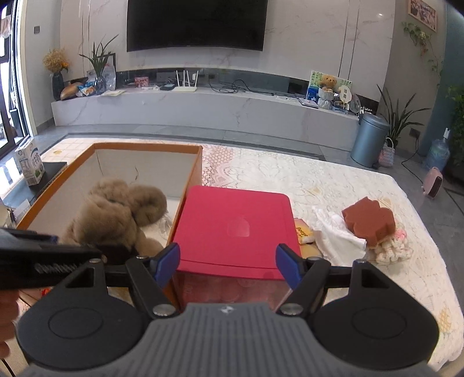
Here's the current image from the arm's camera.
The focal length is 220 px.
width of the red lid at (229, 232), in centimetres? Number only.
10.7

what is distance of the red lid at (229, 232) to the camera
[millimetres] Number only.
187

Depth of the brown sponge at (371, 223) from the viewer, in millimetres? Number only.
283

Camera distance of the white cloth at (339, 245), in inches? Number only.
11.1

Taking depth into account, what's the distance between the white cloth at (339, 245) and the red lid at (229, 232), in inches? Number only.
7.5

